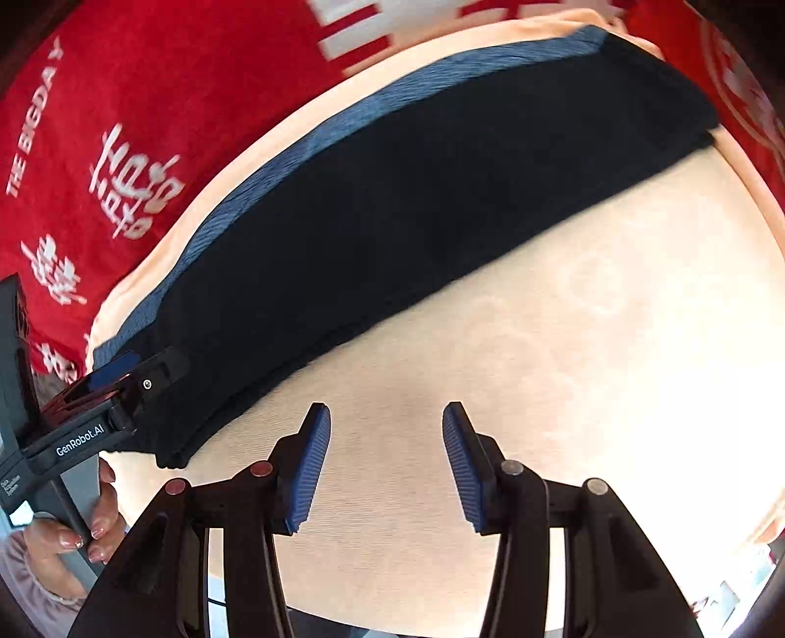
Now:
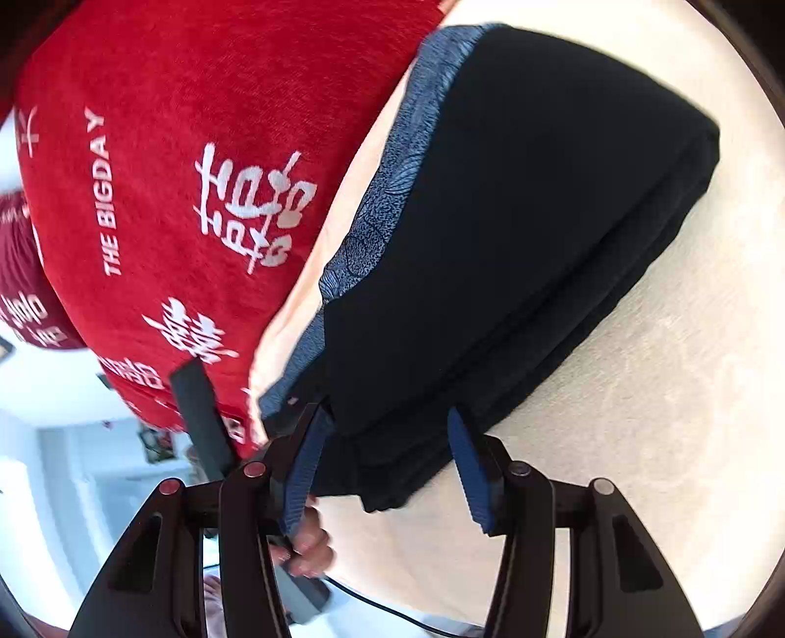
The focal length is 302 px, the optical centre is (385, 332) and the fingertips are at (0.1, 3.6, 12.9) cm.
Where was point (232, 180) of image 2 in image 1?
[124, 160]
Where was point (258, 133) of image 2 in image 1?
[156, 131]
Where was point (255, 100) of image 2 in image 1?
[164, 104]
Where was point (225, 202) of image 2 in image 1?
[113, 176]
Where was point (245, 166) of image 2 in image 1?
[137, 153]
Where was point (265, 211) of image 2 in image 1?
[138, 195]
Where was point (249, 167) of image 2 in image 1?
[139, 155]
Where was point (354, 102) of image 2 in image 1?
[234, 130]
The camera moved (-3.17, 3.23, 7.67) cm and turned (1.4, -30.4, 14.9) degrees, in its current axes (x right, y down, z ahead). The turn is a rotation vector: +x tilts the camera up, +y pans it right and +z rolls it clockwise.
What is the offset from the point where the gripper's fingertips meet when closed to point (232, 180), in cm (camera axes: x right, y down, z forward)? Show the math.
In image 1: (124, 160)
Lens distortion: too large to triangulate
Estimated depth ≈ 23.4 cm
Right of the camera ≈ -14.6 cm
Down from the camera ≈ -14.5 cm
From the fingertips = (right, down, depth) − fingertips = (-14.6, -14.5, 23.4) − (0.1, 3.6, 12.9) = (-14.7, -18.1, 10.5) cm
Between the fingers? no
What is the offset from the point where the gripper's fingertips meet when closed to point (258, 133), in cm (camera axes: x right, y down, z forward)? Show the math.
In image 1: (156, 131)
Lens distortion: too large to triangulate
Estimated depth ≈ 20.0 cm
Right of the camera ≈ -10.9 cm
Down from the camera ≈ -17.0 cm
From the fingertips = (right, down, depth) − fingertips = (-10.9, -17.0, 20.0) − (0.1, 3.6, 12.9) = (-11.0, -20.6, 7.1) cm
Between the fingers? no
